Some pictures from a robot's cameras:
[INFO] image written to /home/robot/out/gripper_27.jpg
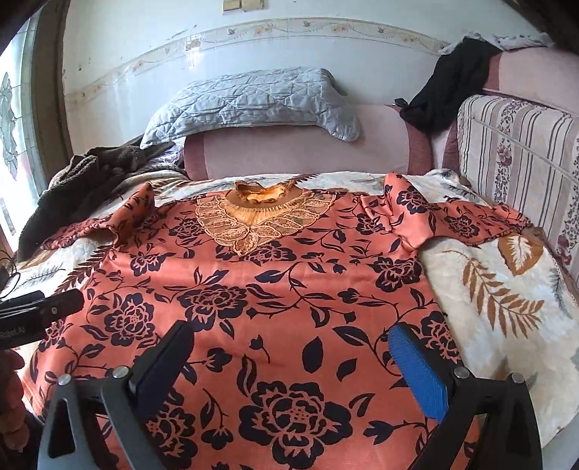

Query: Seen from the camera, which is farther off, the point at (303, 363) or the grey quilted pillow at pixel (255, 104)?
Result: The grey quilted pillow at pixel (255, 104)
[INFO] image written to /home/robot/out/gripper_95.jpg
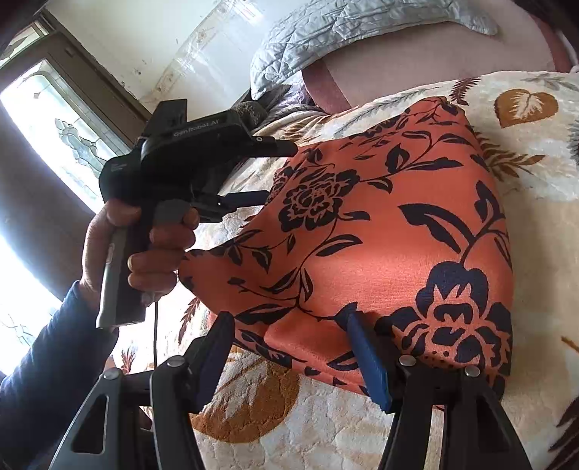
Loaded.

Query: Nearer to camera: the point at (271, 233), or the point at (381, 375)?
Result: The point at (381, 375)
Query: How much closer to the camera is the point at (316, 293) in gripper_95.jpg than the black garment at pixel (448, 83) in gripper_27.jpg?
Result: 359 millimetres
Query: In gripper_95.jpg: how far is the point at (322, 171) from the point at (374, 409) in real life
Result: ~203 millimetres
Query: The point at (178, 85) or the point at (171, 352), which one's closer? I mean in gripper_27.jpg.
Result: The point at (171, 352)
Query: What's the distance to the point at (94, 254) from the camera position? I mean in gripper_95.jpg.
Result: ~139 millimetres
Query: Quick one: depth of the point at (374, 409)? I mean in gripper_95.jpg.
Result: ~99 millimetres
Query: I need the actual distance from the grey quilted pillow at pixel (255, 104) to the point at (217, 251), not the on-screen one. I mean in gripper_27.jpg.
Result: ~429 millimetres
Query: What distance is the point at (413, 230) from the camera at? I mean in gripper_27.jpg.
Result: ~295 millimetres
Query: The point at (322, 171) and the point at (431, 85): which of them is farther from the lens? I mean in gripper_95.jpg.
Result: The point at (431, 85)
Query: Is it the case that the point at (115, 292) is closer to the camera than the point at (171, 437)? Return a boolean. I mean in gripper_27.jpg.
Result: False
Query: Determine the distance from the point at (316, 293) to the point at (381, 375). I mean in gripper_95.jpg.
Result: ~75 millimetres
